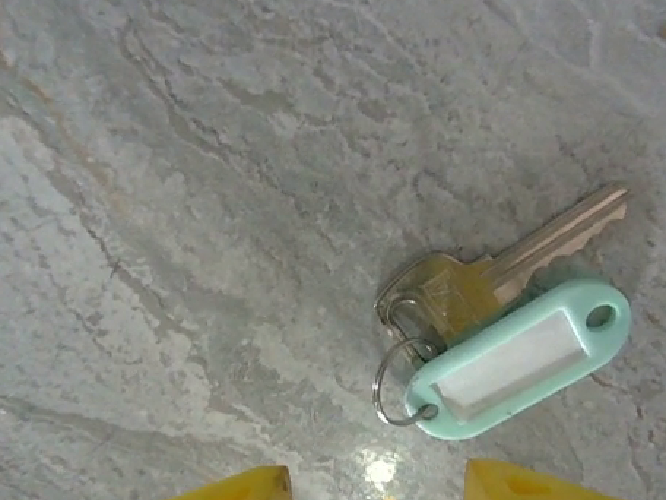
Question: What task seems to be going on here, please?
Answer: Possibly reaching to pick up a key

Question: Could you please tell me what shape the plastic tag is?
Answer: It is a long oval with rounded ends.

Question: distance from camera to the surface at <60, 206>, in centimeters? Reply in plain English.
Answer: Around 11.3 centimeters.

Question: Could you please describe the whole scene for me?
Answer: A metal key on a ring with a mint green tag lies on a grey, stone-patterned surface. Two yellow gripper tips show at the bottom edge, and a bright light reflection sits between them.

